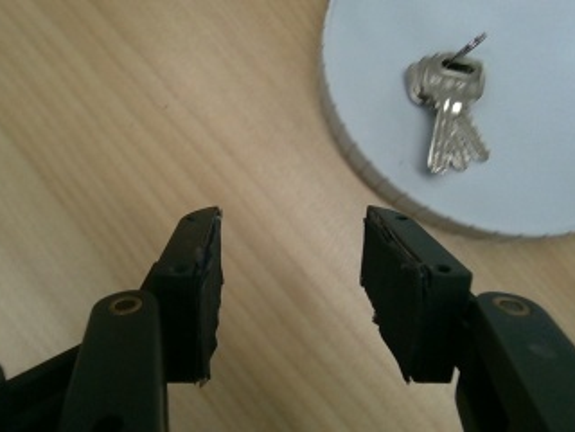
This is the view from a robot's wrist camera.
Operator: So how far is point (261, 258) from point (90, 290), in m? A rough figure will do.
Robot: About 0.08 meters.
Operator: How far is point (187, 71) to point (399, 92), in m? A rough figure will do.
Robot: About 0.10 meters.
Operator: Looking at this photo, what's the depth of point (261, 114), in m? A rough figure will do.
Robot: About 0.19 meters.
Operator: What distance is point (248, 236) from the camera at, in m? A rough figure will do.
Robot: About 0.18 meters.
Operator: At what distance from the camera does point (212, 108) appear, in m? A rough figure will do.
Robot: About 0.19 meters.
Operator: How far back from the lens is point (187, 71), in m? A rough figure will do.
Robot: About 0.19 meters.
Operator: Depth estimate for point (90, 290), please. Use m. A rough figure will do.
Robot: About 0.17 meters.
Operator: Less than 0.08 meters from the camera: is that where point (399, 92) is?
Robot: No.
